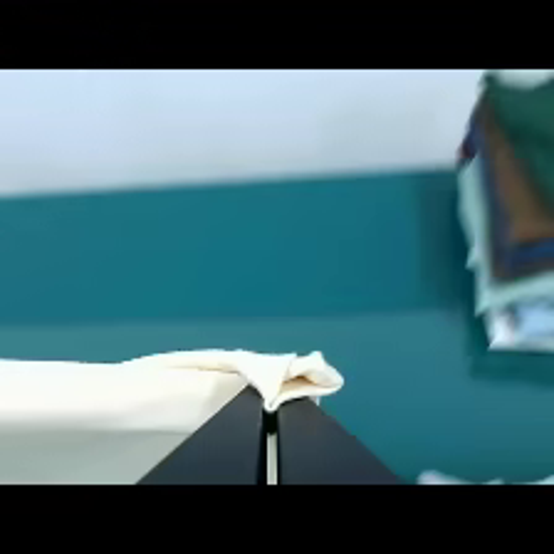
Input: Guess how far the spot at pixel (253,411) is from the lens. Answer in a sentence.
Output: That's 0.140 meters.
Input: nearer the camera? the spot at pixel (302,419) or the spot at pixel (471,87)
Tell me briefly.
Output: Looks like the spot at pixel (302,419).
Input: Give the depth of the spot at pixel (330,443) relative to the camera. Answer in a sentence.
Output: The depth is 0.119 meters.
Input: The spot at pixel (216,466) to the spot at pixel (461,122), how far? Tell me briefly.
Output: approx 0.772 meters
